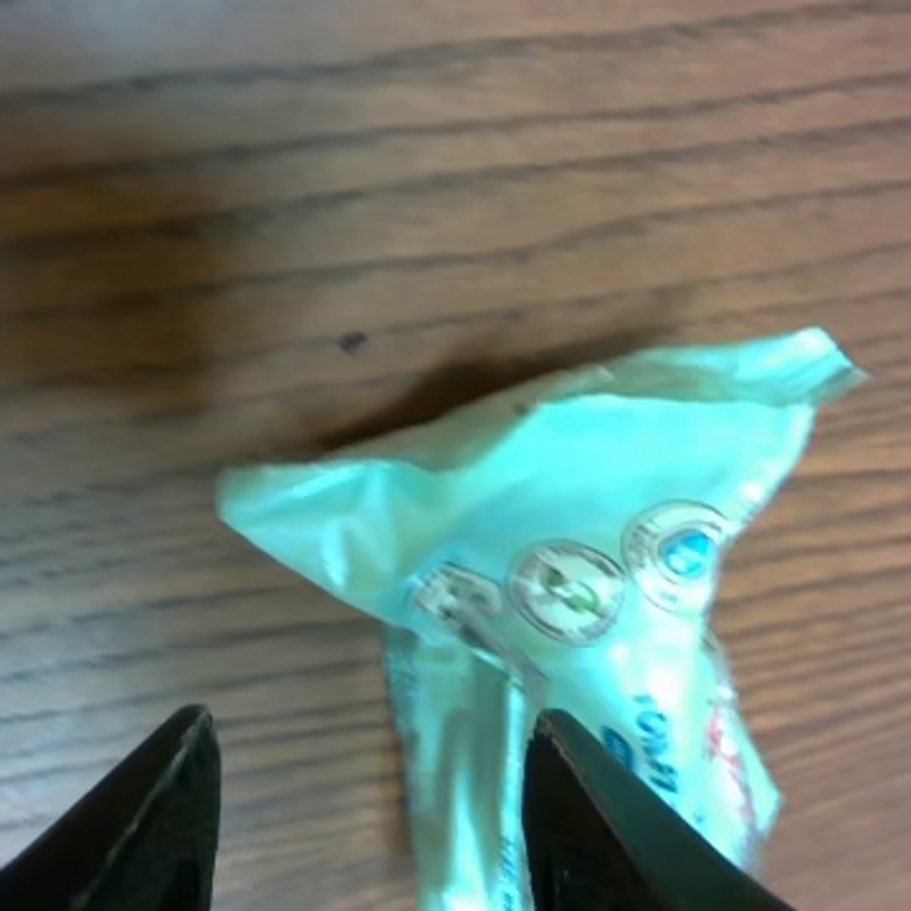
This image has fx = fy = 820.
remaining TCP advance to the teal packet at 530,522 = 31mm
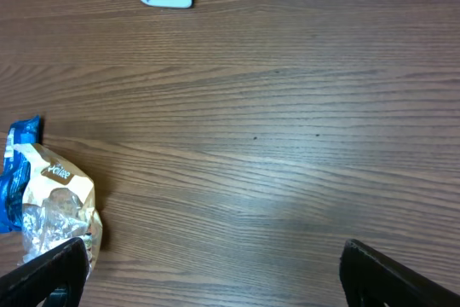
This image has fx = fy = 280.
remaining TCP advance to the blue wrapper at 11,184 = 288mm
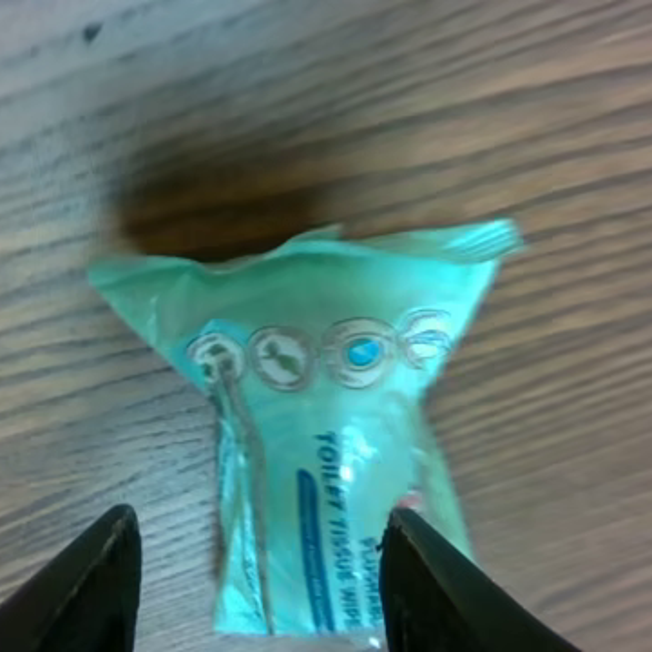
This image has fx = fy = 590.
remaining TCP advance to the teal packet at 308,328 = 32mm
